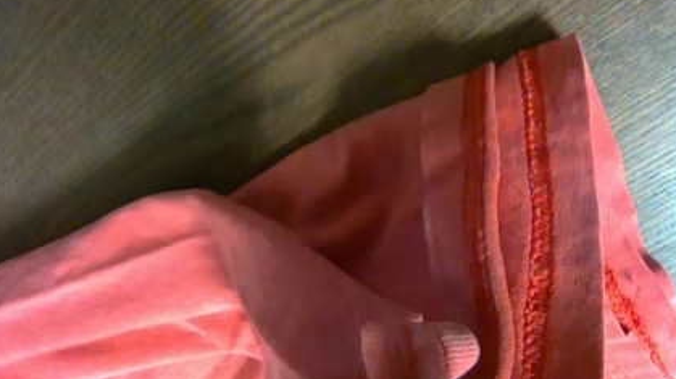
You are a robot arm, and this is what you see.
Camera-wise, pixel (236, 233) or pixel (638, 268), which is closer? pixel (638, 268)
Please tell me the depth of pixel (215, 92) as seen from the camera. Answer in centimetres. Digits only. 19.4
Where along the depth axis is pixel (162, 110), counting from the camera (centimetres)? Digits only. 20.2
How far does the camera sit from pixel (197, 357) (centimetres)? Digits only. 22.3
